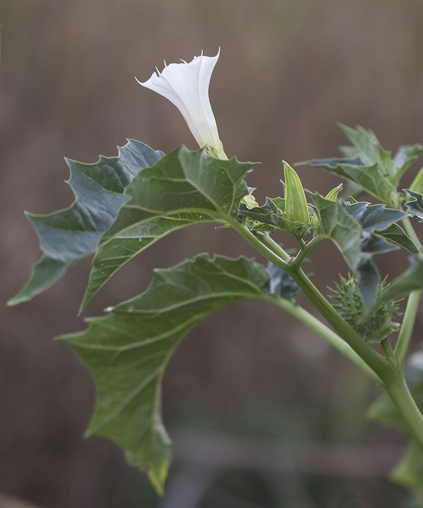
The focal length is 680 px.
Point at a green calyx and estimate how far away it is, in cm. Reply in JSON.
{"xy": [295, 202], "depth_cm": 33.6}
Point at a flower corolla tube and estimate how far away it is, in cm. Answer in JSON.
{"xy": [192, 98], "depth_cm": 34.4}
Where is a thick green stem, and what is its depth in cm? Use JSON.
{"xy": [320, 304], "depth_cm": 33.0}
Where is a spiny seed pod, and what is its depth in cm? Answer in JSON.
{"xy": [360, 314], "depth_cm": 35.2}
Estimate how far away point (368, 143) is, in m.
0.48
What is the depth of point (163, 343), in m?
0.42
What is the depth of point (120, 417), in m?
0.43
